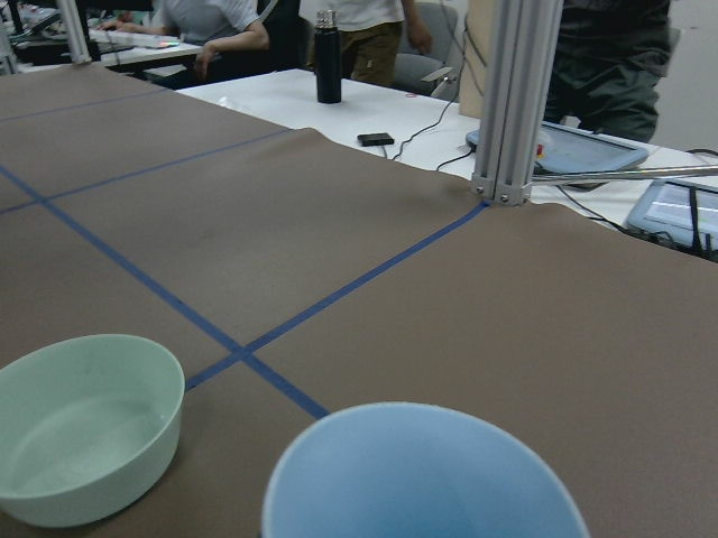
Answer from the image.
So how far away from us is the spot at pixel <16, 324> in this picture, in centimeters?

Around 42.3 centimeters.

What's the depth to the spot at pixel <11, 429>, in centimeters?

That's 30.7 centimeters.

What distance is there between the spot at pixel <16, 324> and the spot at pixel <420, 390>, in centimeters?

~33.2 centimeters

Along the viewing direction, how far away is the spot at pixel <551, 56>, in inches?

I'd say 21.2 inches.

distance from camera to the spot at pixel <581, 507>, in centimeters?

28.8 centimeters.

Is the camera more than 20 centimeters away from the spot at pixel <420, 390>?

Yep

